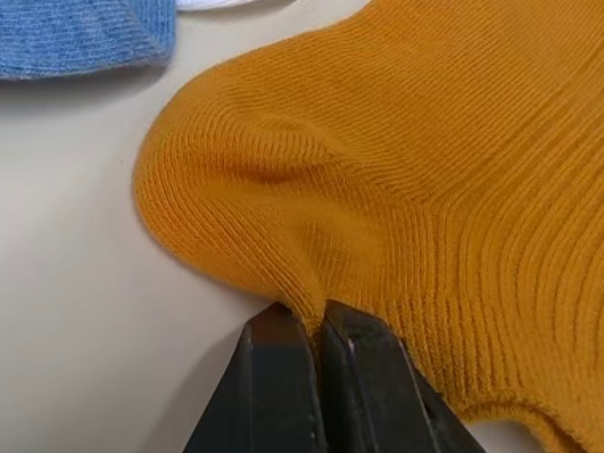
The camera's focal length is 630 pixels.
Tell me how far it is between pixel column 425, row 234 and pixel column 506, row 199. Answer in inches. 0.7 in
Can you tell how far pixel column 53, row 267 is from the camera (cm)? 10.0 cm
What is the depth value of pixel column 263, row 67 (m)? 0.115 m
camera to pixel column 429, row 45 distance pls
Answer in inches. 5.1 in
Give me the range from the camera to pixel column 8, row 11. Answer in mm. 103 mm
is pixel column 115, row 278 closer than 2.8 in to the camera No
